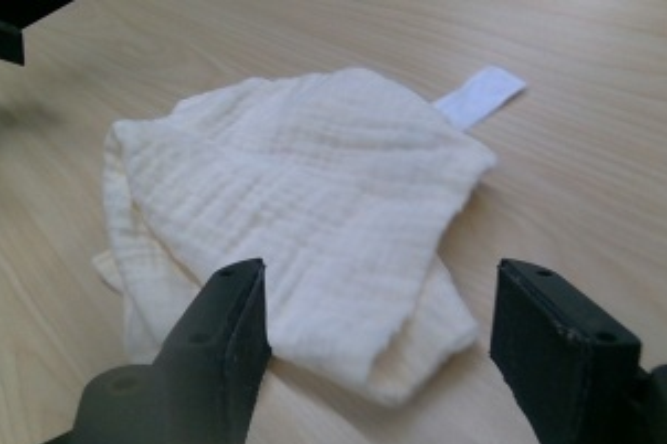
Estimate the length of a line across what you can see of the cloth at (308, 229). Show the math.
Physical size ≈ 13.8 cm
Opposite edges: (104, 206), (435, 244)
Size in pixels = √((435 − 104)² + (244 − 206)²) = 333 px
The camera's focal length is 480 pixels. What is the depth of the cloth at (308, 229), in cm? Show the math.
Distance from the camera = focal length × physical size / size in pixels = 480 × 13.8 / 333 = 19.9 cm
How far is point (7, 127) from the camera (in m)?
0.35
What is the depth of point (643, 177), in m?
0.20
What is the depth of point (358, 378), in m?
0.15
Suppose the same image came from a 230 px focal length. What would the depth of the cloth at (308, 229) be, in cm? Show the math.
Distance from the camera = focal length × physical size / size in pixels = 230 × 13.8 / 333 = 9.5 cm
